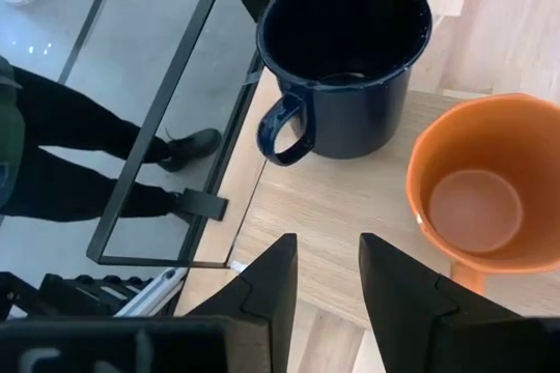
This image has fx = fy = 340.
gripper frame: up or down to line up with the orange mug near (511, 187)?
Move the gripper down.
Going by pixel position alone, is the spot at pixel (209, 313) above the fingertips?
No.
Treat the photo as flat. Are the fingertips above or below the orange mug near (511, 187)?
In the photo, the fingertips are below the orange mug near (511, 187).
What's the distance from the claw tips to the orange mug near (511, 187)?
My estimate: 18.1 cm.
